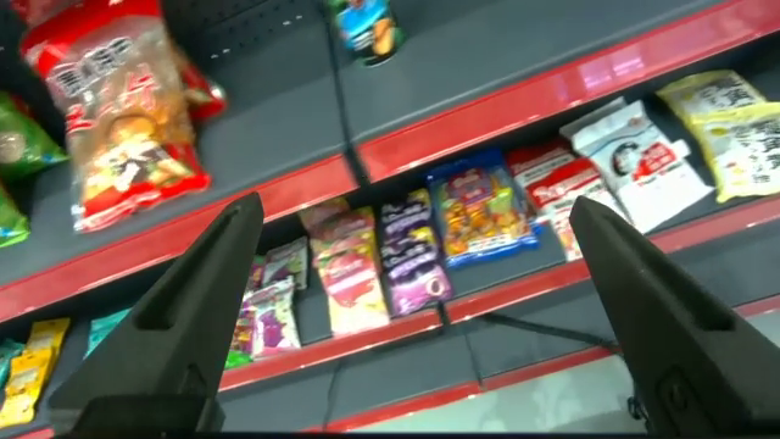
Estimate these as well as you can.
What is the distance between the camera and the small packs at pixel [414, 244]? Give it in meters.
0.786 meters.
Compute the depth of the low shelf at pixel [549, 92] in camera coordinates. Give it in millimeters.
369 millimeters.
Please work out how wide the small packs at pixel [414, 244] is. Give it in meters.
0.121 meters.
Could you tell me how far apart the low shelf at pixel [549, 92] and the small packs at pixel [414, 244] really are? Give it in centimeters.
45.6 centimeters.
